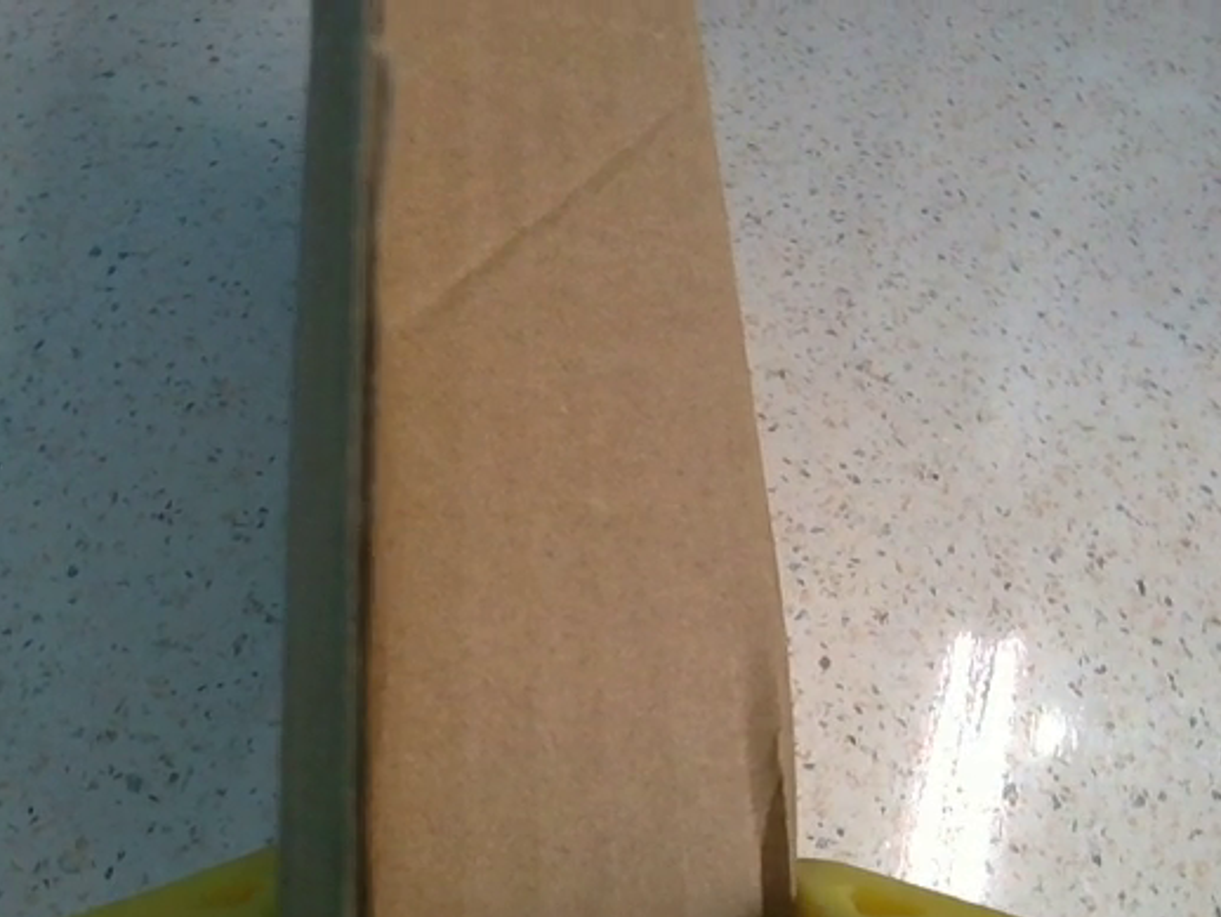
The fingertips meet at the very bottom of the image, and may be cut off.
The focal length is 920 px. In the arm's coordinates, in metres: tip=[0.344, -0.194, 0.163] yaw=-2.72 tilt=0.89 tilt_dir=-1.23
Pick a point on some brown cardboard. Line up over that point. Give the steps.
Brown cardboard: pixel (576, 807)
Going straight down, the gripper lands at: (554, 901)
Gap right in the picture ~ 0.001 m
Gap up in the picture ~ 0.006 m
Picture right, in the arm's axes = (cos(yaw), sin(yaw)) = (cos(-2.72), sin(-2.72)) = (-0.912, -0.409)
Picture up, in the arm's axes = (-sin(yaw), cos(yaw)) = (0.409, -0.912)
Move = gap right * picture right + gap up * picture up = 0.001 * (-0.912, -0.409) + 0.006 * (0.409, -0.912) = (0.002, -0.006) m
Target = tip + move = (0.344, -0.194) + (0.002, -0.006) = (0.346, -0.200) m
Distance to move = sqrt(0.002**2 + (-0.006)**2) = 0.006 m
Lined up before moving (within 0.02 m)? 0.006 < 0.02, so yes
